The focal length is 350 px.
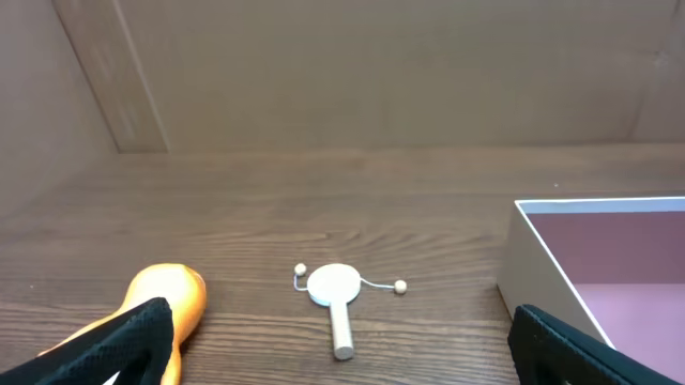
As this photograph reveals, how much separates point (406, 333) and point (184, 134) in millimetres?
535

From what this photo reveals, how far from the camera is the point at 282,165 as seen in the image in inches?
22.55

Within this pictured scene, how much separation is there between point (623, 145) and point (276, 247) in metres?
0.553

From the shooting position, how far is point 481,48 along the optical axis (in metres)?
0.496

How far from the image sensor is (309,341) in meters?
0.283

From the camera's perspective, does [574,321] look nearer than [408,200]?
Yes

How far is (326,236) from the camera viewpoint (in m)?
0.402

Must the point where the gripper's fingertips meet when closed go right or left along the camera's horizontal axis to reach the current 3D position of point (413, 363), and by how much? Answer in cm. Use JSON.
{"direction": "right", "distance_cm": 5.4}

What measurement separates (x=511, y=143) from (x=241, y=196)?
0.433 meters

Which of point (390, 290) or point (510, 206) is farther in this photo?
point (510, 206)

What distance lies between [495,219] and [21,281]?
1.743 ft

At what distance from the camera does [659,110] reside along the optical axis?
1.670 feet

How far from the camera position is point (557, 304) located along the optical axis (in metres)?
0.223

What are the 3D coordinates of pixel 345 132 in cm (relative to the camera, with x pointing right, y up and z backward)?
(0.3, 10.4, -59.0)

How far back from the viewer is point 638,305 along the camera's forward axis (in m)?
0.287

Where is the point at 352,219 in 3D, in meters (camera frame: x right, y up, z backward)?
(0.011, -0.032, -0.426)

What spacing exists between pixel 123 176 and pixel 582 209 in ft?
2.105

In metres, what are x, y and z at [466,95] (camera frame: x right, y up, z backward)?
(0.188, 0.151, -0.533)

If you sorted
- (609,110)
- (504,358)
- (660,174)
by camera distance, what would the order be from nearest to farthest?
1. (504,358)
2. (660,174)
3. (609,110)

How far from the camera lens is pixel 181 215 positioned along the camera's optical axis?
0.466 metres

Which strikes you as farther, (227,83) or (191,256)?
(227,83)

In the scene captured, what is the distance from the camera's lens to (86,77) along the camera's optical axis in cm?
59.8

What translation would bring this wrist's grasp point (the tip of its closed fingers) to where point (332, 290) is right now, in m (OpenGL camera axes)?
(-0.009, -0.055, -0.222)

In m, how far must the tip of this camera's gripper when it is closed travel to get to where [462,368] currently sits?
0.204

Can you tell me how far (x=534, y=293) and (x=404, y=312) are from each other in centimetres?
10.4

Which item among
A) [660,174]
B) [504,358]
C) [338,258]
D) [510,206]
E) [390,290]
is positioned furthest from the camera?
[660,174]

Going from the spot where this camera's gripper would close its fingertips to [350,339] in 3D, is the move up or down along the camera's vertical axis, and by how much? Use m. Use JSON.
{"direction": "down", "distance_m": 0.078}
